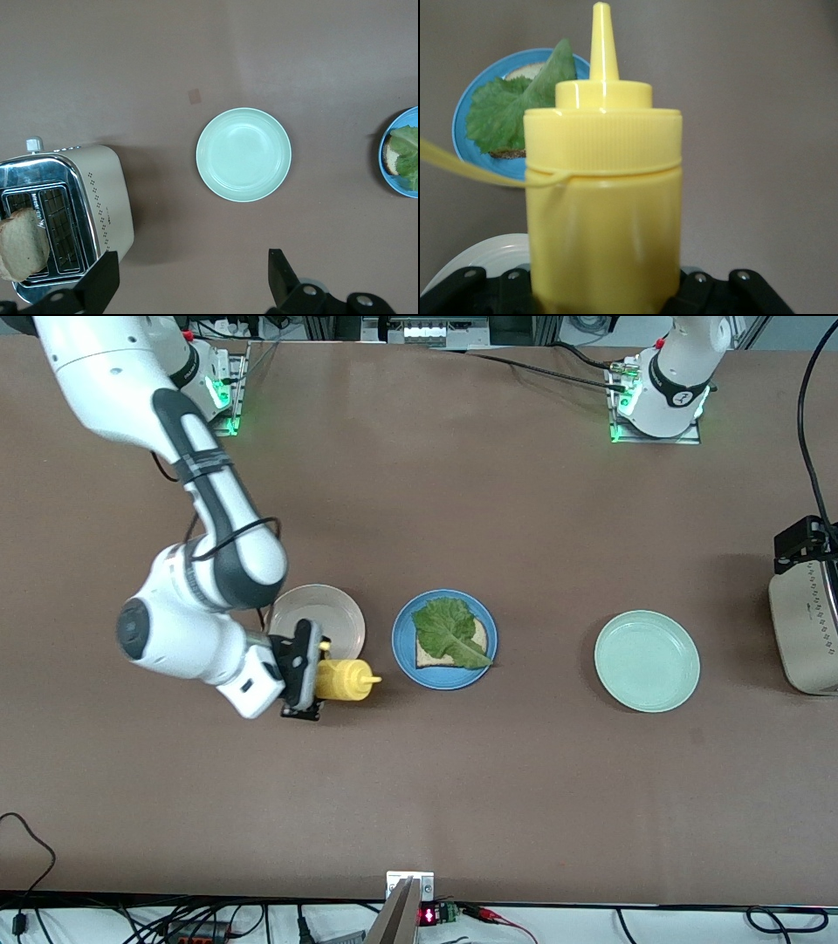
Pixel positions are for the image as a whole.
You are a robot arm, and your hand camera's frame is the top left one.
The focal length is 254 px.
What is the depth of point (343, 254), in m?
0.581
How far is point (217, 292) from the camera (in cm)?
60.2
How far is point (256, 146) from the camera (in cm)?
54.3
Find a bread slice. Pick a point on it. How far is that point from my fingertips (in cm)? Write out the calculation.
Where the fingertips would meet: pixel (195, 255), depth ≈ 16.4 cm
Bread slice: pixel (23, 243), depth ≈ 38.6 cm
Ahead = object depth - fingertip depth = 38.6 - 16.4 = 22.2 cm
Right of the fingertips ≈ -27.9 cm
Down from the fingertips ≈ 6.7 cm
Straight-line distance = sqrt(ahead^2 + right^2 + down^2) = sqrt(22.2^2 + (-27.9)^2 + 6.7^2) = 36.3 cm
